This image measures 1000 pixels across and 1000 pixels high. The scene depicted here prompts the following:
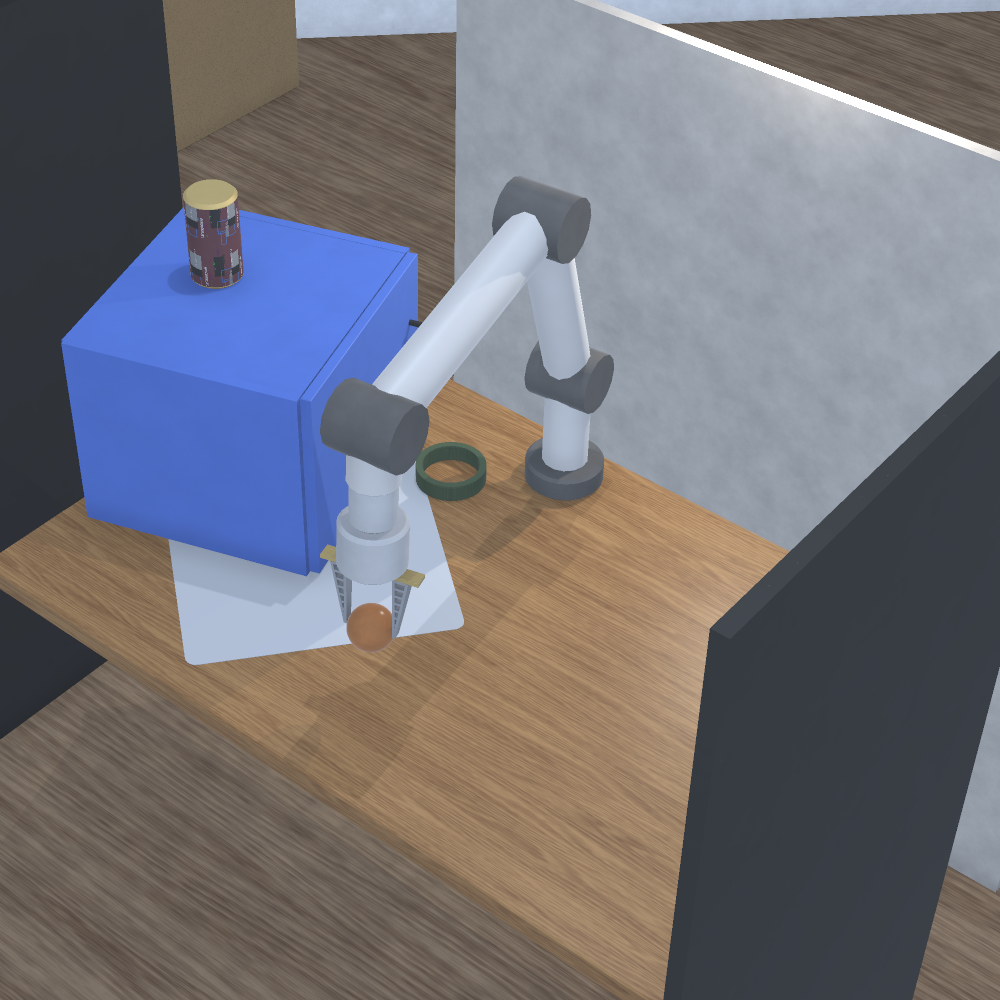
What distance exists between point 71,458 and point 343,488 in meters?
0.737

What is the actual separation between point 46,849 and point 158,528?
76.9 cm

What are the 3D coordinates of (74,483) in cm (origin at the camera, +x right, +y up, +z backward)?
(-66.1, 2.6, -307.9)

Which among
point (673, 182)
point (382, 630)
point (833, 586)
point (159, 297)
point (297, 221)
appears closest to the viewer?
point (833, 586)

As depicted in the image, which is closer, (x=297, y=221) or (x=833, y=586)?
(x=833, y=586)

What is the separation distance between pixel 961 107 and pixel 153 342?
3.008 m

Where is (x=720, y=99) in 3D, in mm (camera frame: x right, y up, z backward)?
(286, 520, -2572)

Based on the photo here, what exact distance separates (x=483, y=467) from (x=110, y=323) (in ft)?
1.711

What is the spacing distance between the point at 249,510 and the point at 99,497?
21.8 centimetres

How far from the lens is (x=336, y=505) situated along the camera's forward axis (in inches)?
97.15

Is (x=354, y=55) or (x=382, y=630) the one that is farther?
(x=354, y=55)

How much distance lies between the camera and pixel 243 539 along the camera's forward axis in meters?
2.469

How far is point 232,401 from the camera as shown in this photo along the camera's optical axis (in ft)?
7.635

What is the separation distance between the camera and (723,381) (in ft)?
9.277

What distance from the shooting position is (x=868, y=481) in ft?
5.842

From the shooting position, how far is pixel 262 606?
2427 mm

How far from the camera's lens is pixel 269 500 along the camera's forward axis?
94.84 inches

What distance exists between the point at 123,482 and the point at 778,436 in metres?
0.931

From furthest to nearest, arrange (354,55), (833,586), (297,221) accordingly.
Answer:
1. (354,55)
2. (297,221)
3. (833,586)

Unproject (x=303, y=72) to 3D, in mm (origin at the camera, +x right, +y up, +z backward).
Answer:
(-486, 1057, -4902)

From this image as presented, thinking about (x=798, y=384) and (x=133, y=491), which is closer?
(x=133, y=491)

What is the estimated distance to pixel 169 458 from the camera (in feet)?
7.956

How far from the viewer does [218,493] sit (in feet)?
7.982
